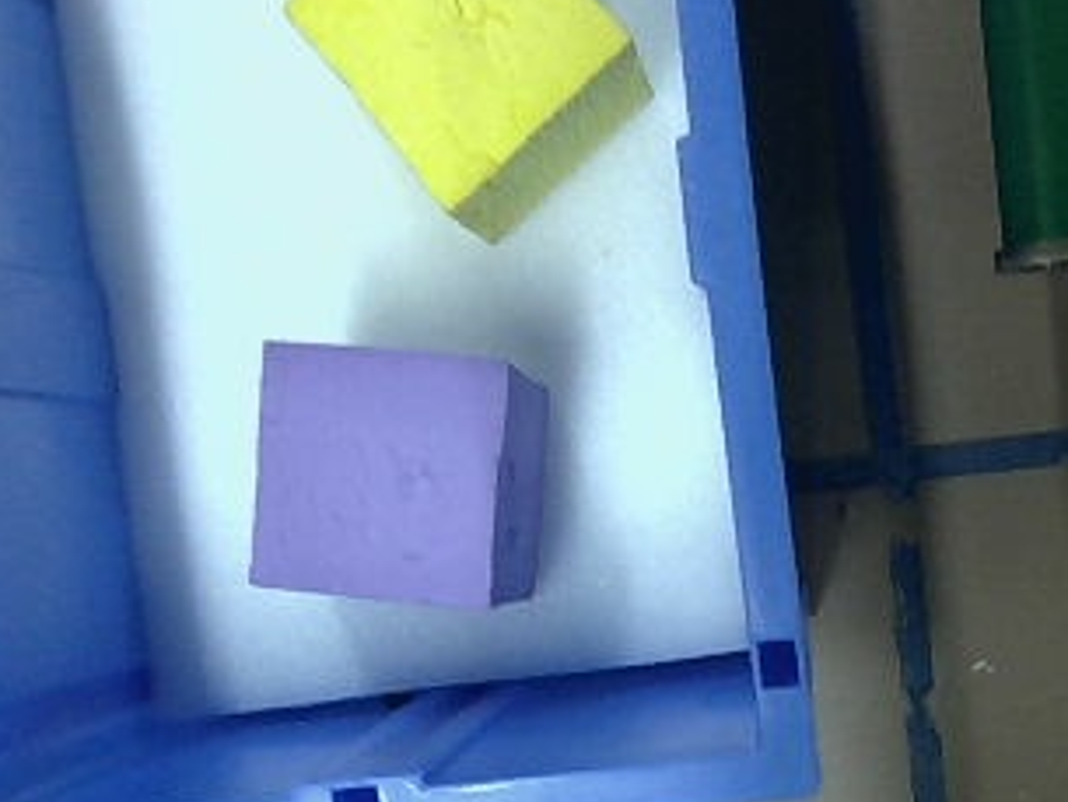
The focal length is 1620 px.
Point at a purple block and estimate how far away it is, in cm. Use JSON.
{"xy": [397, 467], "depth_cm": 39.1}
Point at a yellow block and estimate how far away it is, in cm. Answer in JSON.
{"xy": [470, 40], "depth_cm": 37.9}
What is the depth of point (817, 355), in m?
0.470
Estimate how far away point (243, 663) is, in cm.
45.7
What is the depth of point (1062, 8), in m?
0.388
